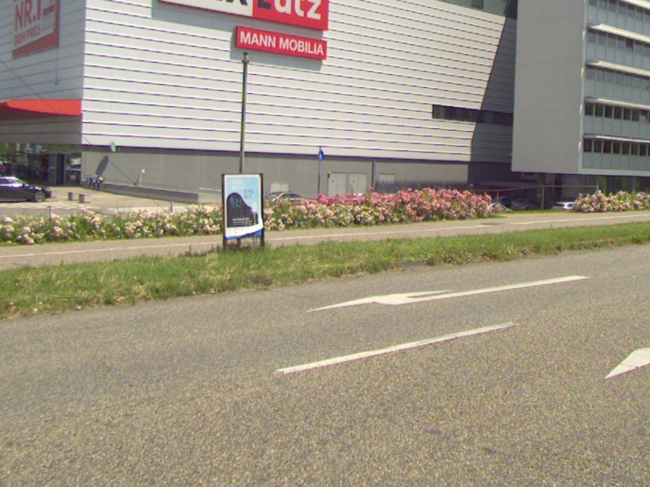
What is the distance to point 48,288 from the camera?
27.4 ft

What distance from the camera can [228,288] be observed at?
940cm

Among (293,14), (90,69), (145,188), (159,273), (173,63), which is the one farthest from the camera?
(293,14)

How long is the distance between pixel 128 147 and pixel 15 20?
63.7 feet

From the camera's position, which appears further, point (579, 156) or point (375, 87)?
point (375, 87)

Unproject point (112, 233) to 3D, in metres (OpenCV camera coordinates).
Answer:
(-4.00, -0.18, 14.22)

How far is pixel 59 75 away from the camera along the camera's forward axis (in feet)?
198

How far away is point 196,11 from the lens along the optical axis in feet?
205

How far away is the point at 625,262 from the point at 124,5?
53.5 metres

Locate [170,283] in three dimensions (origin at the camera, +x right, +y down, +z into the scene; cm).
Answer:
(-183, 45, 902)

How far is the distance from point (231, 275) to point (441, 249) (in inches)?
161

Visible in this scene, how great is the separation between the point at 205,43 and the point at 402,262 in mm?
55473

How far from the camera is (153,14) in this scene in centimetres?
6005

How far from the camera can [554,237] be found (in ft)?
49.0

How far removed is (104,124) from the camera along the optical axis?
2299 inches

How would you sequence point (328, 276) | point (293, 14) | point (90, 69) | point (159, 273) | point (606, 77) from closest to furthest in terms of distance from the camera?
point (159, 273), point (328, 276), point (90, 69), point (293, 14), point (606, 77)

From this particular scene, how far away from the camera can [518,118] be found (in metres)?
76.8

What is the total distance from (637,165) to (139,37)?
170 ft

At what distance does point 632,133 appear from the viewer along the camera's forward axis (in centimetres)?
7770

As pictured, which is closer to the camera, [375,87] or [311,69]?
[311,69]

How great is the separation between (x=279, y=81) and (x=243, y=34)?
5669 mm

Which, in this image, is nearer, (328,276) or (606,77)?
(328,276)

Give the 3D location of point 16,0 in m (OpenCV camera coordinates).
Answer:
(-28.61, -21.61, 67.63)
